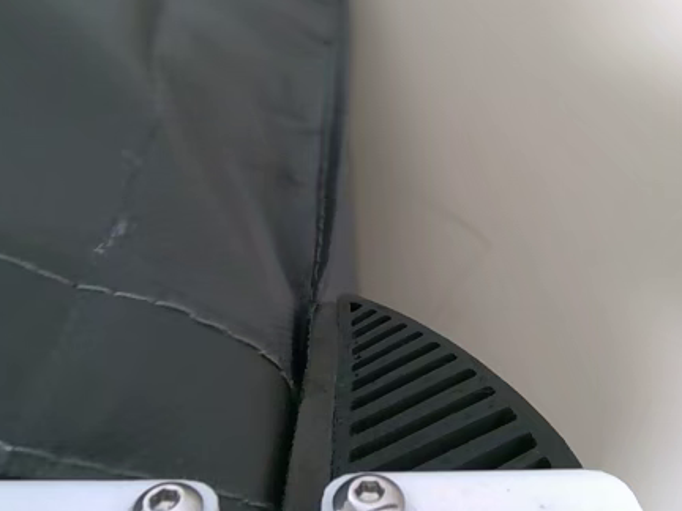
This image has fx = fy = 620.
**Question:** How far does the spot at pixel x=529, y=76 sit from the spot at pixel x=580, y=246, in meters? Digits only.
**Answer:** 0.075

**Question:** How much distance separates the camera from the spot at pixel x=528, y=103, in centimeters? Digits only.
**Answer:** 23.3

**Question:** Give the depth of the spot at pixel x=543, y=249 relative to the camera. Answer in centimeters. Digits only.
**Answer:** 20.8

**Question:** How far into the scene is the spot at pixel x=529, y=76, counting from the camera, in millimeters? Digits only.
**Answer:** 237

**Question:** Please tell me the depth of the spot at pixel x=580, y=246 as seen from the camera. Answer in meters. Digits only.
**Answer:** 0.200

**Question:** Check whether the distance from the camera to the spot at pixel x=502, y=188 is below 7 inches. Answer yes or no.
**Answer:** no

